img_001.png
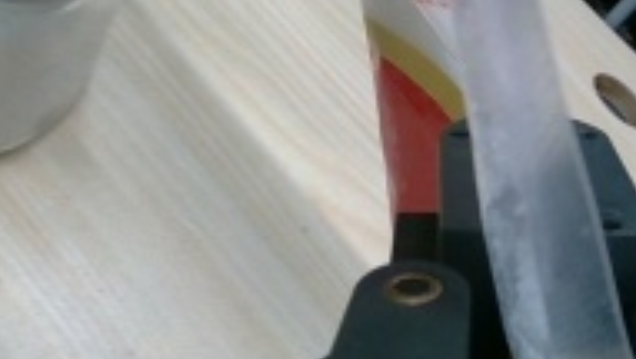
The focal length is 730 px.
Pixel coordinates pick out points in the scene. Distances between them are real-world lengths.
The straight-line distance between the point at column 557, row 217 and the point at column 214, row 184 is 8 inches.
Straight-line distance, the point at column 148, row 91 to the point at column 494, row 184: 9 inches.
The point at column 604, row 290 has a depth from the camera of 3 inches.
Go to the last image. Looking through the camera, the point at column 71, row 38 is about 9 inches away.
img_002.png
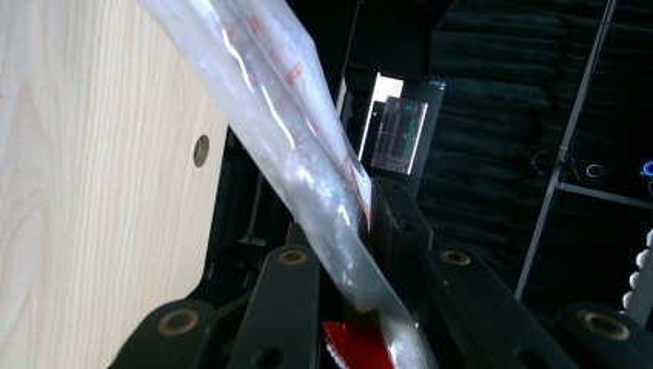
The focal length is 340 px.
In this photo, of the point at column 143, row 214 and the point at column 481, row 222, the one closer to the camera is the point at column 143, row 214.
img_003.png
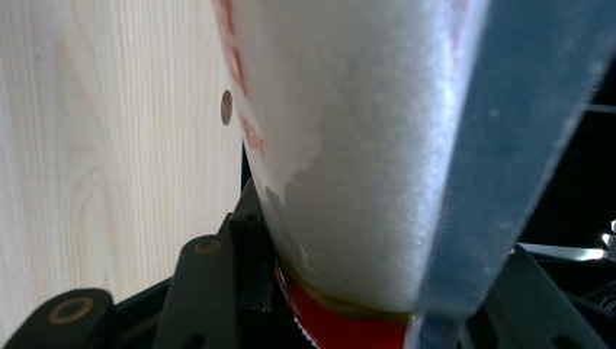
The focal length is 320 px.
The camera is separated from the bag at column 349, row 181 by 2 inches.
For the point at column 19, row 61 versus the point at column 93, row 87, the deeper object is the point at column 93, row 87.
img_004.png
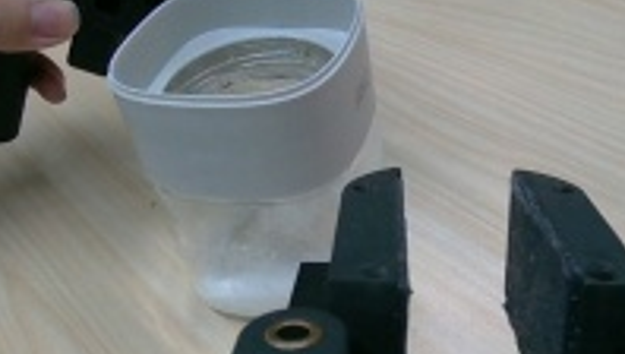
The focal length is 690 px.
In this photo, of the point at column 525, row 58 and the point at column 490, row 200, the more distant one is the point at column 525, row 58.
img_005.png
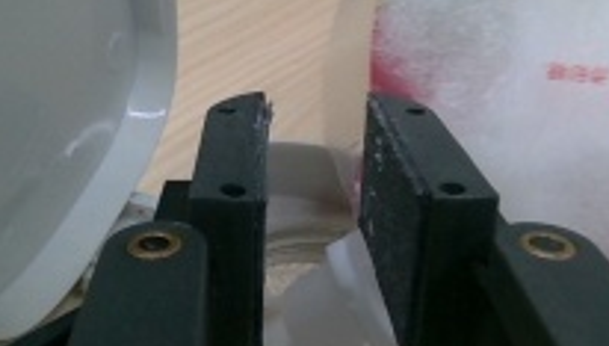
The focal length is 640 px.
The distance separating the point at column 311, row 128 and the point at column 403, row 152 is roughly 8 inches.
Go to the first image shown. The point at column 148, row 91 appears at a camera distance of 11 inches.
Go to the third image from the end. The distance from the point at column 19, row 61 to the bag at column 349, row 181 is 7 inches.
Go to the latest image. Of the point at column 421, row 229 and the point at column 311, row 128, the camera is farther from the point at column 311, row 128.
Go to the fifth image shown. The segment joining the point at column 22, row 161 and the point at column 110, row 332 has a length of 2 inches.
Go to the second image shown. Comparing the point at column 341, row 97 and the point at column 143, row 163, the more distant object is the point at column 341, row 97.
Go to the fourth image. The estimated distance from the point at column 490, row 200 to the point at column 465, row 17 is 6 inches.
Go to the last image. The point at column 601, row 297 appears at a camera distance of 3 inches.
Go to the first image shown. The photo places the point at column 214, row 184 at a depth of 11 inches.
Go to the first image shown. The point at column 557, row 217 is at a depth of 3 inches.
